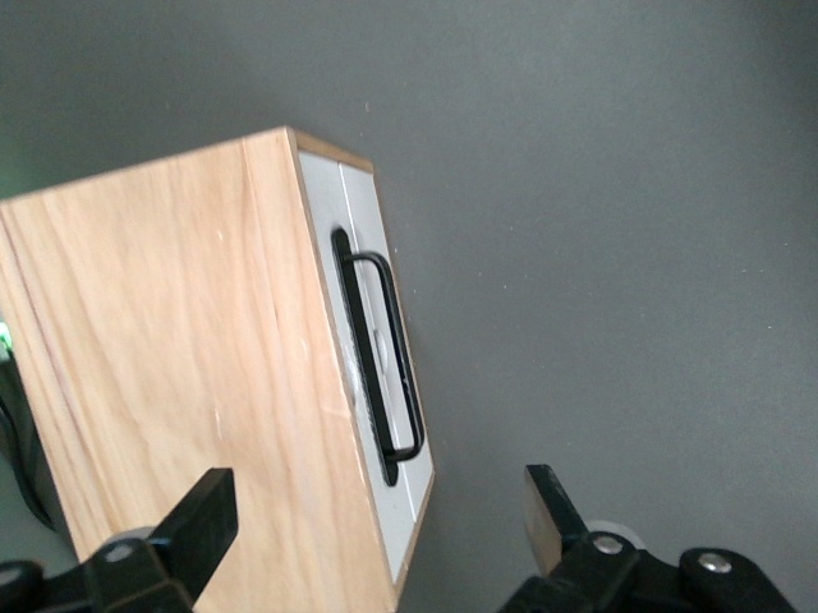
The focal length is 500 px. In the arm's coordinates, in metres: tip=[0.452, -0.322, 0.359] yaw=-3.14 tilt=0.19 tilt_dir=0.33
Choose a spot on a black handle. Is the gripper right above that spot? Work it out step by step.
Black handle: at (390, 456)
Going straight down, the gripper lands at: (467, 318)
Error right in the image ≈ -0.047 m
Error up in the image ≈ -0.084 m
Image right, in the arm's axes = (cos(yaw), sin(yaw)) = (cos(-3.14), sin(-3.14)) = (-1.000, -0.002)
Image up, in the arm's axes = (-sin(yaw), cos(yaw)) = (0.002, -1.000)
Move = error right × image right + error up × image up = -0.047 × (-1.000, -0.002) + (-0.084) × (0.002, -1.000) = (0.047, 0.084) m
Target = tip + move = (0.452, -0.322) + (0.047, 0.084) = (0.499, -0.238) m
Distance to move = √(0.047² + 0.084²) = 0.096 m
Lined up (within 0.02 m)? 0.096 ≥ 0.02, so no
